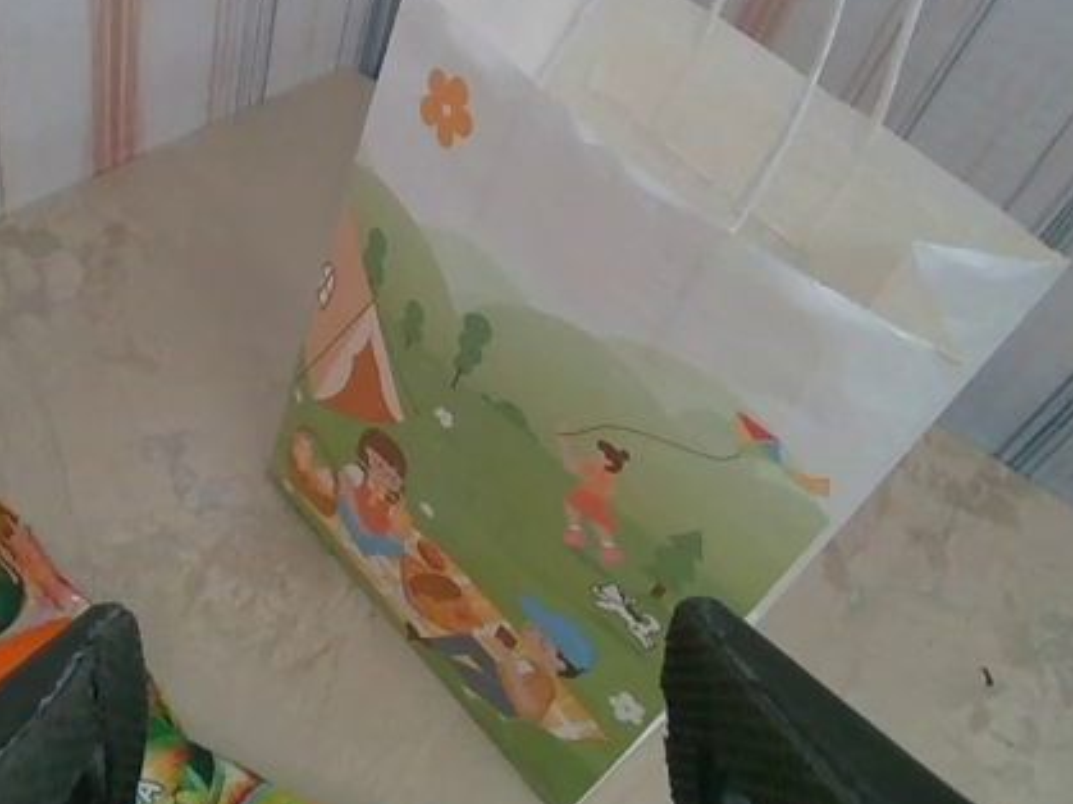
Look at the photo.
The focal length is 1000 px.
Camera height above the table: 0.41 metres.
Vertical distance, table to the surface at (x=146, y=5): 0.11 metres.
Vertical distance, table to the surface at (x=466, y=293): 0.19 metres.
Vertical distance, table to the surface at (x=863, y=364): 0.26 metres.
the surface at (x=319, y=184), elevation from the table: 0.00 metres.
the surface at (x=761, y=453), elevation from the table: 0.21 metres.
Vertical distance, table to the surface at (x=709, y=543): 0.17 metres.
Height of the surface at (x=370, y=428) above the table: 0.10 metres.
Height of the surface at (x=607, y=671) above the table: 0.09 metres.
